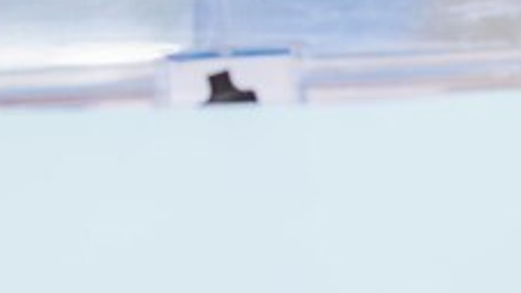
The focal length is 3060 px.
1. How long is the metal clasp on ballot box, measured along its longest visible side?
0.06 m.
